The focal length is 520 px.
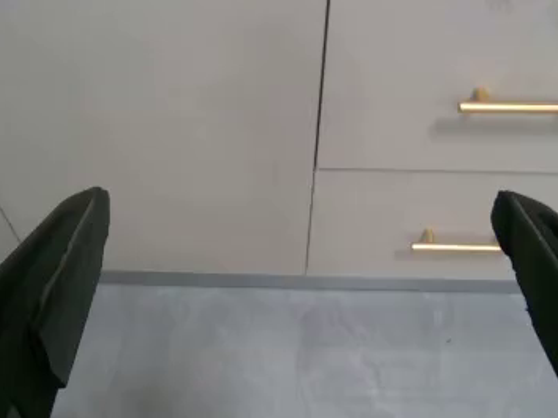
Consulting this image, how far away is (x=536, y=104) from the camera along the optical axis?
54.7cm

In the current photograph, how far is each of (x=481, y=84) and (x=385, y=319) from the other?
378mm

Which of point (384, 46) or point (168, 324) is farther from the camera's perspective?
point (168, 324)

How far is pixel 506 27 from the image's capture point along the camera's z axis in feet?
1.568

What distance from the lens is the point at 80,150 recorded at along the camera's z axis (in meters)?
0.612

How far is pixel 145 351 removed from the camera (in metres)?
0.710

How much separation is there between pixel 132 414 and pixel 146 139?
0.354 meters

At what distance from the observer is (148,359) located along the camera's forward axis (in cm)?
70.4

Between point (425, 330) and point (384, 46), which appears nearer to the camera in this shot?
point (384, 46)

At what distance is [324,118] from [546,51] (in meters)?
0.223

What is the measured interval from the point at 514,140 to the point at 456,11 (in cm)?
20.3

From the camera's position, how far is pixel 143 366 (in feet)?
2.285

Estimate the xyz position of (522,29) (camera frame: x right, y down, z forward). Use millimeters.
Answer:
(224, -166, 481)

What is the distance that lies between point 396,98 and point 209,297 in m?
0.398

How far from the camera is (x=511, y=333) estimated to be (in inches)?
31.40

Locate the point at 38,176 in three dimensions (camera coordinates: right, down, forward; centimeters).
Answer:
(-30.6, -4.1, 64.8)

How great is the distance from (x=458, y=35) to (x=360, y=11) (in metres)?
0.096

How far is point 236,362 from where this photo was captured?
704mm

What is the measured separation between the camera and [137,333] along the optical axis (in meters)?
0.724

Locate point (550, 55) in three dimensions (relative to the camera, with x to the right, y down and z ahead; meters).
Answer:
(0.262, -0.148, 0.504)

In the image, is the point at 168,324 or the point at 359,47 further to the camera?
the point at 168,324
